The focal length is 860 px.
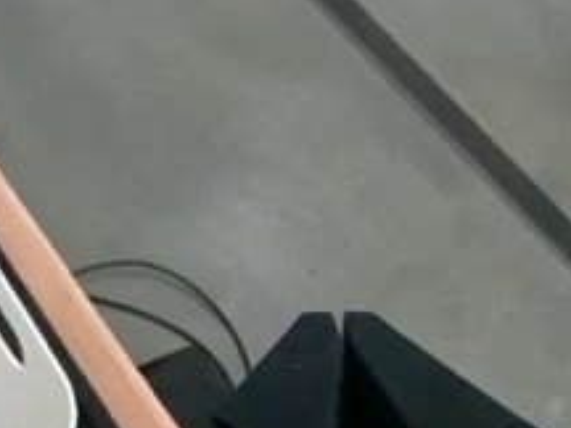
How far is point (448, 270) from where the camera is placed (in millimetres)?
1497

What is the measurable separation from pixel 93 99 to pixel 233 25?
1.153 feet

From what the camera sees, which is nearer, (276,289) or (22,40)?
(276,289)

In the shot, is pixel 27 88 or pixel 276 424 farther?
pixel 27 88

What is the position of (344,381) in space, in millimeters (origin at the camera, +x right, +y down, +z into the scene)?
(6, 17, 90)

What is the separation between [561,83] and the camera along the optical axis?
73.65 inches

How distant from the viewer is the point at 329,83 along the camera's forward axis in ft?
5.531

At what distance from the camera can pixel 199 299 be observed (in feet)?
4.404

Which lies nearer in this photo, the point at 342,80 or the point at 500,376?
the point at 500,376

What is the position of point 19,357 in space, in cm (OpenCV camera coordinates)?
(-8.2, 4.4, 26.4)

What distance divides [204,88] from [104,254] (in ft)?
1.346

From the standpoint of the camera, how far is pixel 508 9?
197.5 centimetres

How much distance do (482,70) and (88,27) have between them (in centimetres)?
81.4

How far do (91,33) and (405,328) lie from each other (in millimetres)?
792

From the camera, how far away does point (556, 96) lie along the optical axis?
184.4 centimetres

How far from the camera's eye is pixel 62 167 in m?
1.419

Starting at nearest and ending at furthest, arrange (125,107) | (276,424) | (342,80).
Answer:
1. (276,424)
2. (125,107)
3. (342,80)

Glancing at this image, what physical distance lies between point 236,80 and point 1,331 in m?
1.366

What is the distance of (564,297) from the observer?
1.528m

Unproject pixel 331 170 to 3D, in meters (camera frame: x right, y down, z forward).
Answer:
(0.083, -0.079, 1.561)

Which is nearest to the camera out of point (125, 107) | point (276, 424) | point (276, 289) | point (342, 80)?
point (276, 424)

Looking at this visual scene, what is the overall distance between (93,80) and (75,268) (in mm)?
392

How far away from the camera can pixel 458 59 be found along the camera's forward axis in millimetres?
1831
